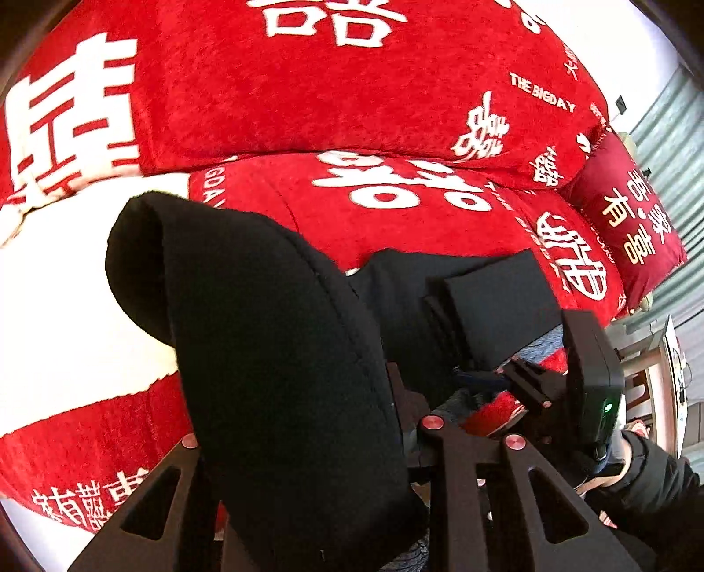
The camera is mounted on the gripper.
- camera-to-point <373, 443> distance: 2.5 in
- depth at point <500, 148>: 22.4 in
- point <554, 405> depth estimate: 5.5 in
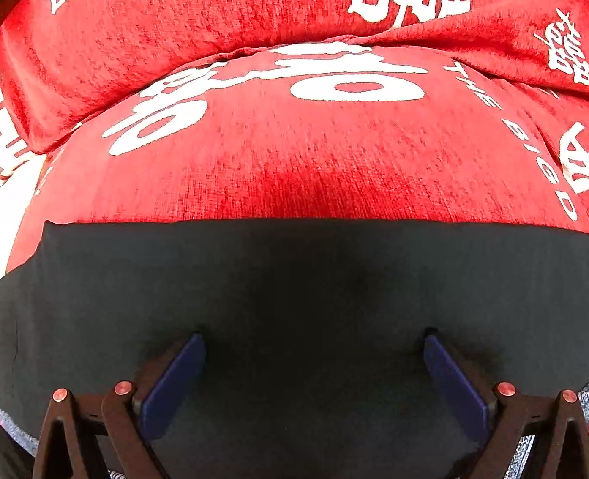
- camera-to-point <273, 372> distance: 4.0 in
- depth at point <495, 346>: 3.7 in
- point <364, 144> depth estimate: 6.6 in
